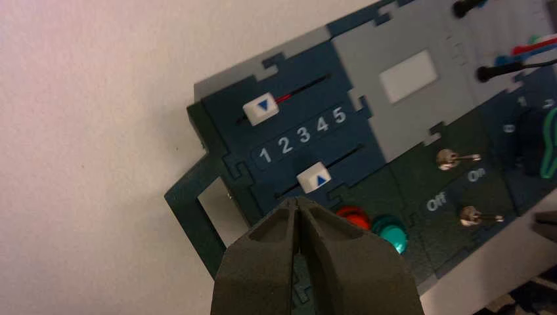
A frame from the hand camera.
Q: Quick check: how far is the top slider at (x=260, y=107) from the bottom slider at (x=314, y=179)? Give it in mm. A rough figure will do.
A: Just about 56 millimetres.
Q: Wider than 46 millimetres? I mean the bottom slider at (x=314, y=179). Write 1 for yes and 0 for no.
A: 0
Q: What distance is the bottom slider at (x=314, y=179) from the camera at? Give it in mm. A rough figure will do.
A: Roughly 180 millimetres from the viewpoint.
